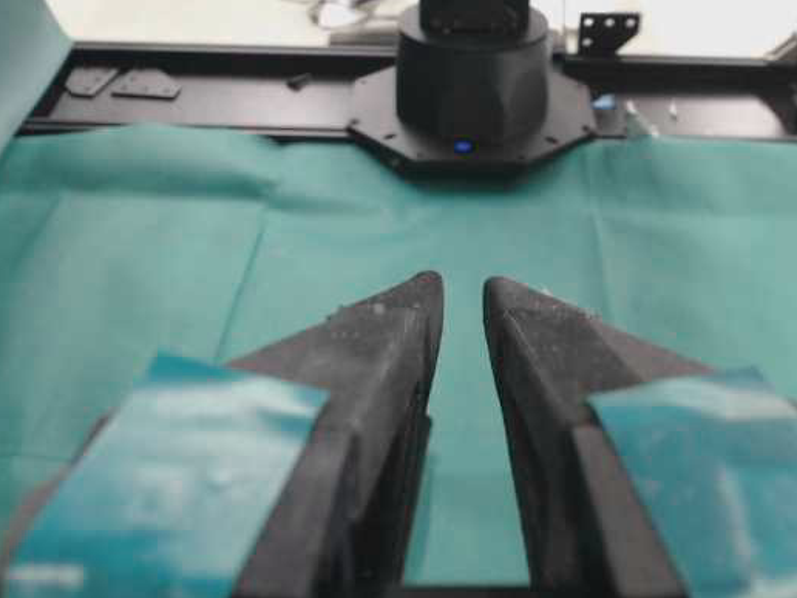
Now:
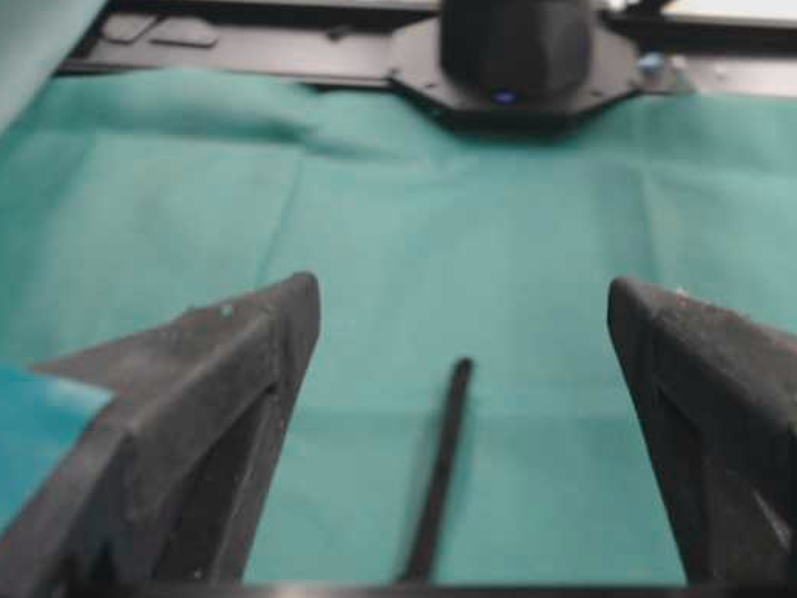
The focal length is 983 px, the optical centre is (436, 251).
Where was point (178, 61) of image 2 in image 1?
[141, 116]
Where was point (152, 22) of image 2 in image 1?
[114, 74]
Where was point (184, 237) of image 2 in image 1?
[149, 299]
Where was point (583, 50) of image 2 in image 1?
[538, 98]
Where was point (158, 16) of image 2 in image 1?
[120, 68]
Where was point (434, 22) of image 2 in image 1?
[393, 70]
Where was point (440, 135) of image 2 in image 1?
[400, 185]
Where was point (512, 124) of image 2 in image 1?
[469, 172]
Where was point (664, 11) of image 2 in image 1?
[619, 52]
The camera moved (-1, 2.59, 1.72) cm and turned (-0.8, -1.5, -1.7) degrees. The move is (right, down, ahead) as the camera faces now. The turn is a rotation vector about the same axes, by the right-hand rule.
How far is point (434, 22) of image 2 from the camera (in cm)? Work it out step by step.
Same point in image 1: (393, 70)
Lens distortion: small
With the camera's turn undone = (393, 70) rotated by (0.8, 1.5, 1.7) degrees = (424, 55)
Shift in y = 55 - 22 = 33 px
Pixels from centre = 55 - 251 = -196 px
Depth = (focal length * move down - pixels from centre * move ahead) / shift = (983 * 2.59 - (-196) * 1.72) / 33 = (2545.97 - (-337.12)) / 33 = 2883.09 / 33 = 87.4 cm
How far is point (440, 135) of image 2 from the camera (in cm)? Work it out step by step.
Same point in image 1: (400, 185)
Lens distortion: small
With the camera's turn undone = (400, 185) rotated by (0.8, 1.5, 1.7) degrees = (428, 171)
Shift in y = 171 - 135 = 36 px
Pixels from centre = 171 - 251 = -80 px
Depth = (focal length * move down - pixels from centre * move ahead) / shift = (983 * 2.59 - (-80) * 1.72) / 36 = (2545.97 - (-137.6)) / 36 = 2683.57 / 36 = 74.5 cm
